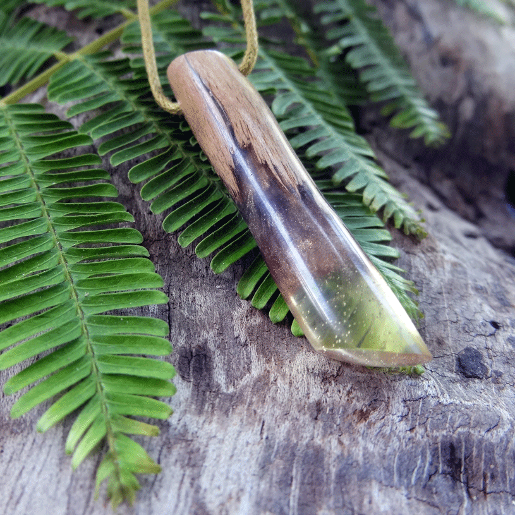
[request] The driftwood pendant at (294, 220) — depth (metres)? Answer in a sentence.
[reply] Looking through the camera, the driftwood pendant at (294, 220) is about 0.103 m away.
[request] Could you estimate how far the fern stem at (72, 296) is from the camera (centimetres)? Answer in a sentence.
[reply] The fern stem at (72, 296) appears at a camera distance of 9.8 cm.
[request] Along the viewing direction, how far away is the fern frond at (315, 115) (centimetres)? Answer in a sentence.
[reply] The z-distance from the camera to the fern frond at (315, 115) is 12.7 cm.
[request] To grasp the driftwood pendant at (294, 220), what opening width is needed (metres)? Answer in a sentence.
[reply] From the image, the width of the driftwood pendant at (294, 220) is estimated at 0.012 m.
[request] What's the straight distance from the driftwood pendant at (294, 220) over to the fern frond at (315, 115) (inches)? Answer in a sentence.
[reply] The distance from the driftwood pendant at (294, 220) to the fern frond at (315, 115) is 1.3 in.
